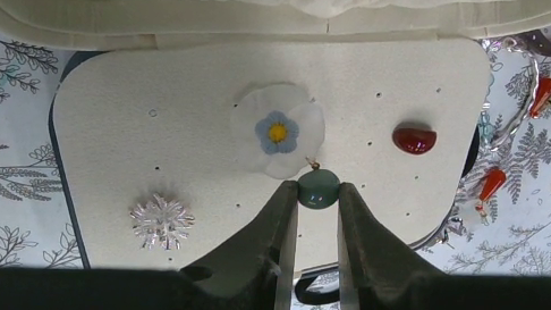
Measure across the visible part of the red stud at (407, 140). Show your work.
Actual span ≈ 1.7 cm
Edges: (393, 138), (434, 144)
Apparent span = √((434 - 393)² + (144 - 138)²) = 41 px
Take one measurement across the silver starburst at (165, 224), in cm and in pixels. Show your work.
Actual span ≈ 1.9 cm
Edges: (131, 214), (185, 231)
Apparent span = √((185 - 131)² + (231 - 214)²) = 57 px
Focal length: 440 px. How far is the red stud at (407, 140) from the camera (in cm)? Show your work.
Distance from the camera = focal length · actual span / apparent span = 440 · 1.7 / 41 = 18.2 cm
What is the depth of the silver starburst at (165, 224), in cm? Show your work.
Distance from the camera = focal length · actual span / apparent span = 440 · 1.9 / 57 = 14.7 cm
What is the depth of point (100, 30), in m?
0.118
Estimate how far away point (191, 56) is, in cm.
12.8
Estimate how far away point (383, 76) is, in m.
0.155
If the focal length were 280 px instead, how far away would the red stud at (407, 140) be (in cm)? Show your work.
Distance from the camera = focal length · actual span / apparent span = 280 · 1.7 / 41 = 11.6 cm
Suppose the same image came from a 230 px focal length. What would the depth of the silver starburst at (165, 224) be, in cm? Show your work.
Distance from the camera = focal length · actual span / apparent span = 230 · 1.9 / 57 = 7.7 cm
